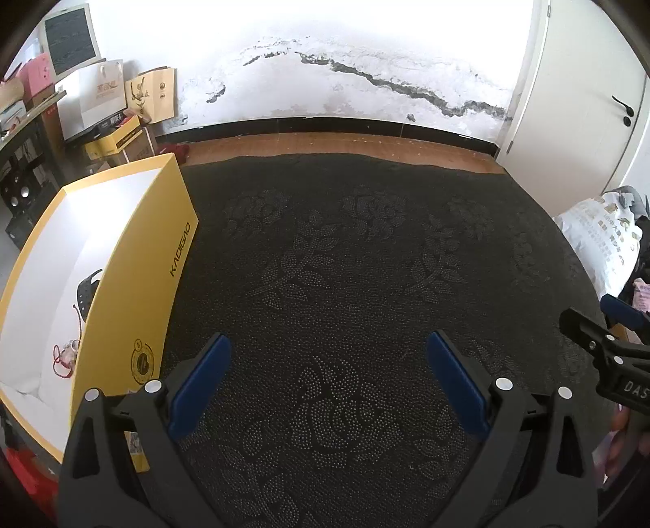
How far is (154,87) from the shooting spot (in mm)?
890

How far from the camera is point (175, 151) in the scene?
1.157 m

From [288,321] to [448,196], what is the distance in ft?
1.043

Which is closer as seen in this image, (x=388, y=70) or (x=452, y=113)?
(x=388, y=70)

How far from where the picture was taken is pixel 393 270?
0.887ft

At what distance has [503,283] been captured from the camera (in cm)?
26.6

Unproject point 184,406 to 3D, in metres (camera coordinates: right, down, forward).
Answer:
(-0.048, 0.049, 0.064)

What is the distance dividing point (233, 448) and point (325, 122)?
1597 millimetres

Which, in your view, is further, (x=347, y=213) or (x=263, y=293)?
(x=347, y=213)

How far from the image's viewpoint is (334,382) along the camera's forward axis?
19.7 cm

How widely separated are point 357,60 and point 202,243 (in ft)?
4.611

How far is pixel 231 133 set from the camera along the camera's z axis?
137.1 cm

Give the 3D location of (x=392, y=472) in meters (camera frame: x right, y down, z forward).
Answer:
(0.055, 0.174, 0.147)

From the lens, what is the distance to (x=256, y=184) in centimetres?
35.6

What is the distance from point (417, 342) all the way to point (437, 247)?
0.133 meters

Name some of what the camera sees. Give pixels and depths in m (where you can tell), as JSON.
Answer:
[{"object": "white door", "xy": [589, 102]}, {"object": "dark patterned cloth", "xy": [366, 264], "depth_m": 0.274}, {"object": "yellow box", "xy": [163, 260], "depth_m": 0.210}]

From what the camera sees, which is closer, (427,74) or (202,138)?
(427,74)

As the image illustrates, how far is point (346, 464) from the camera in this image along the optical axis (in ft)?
0.501
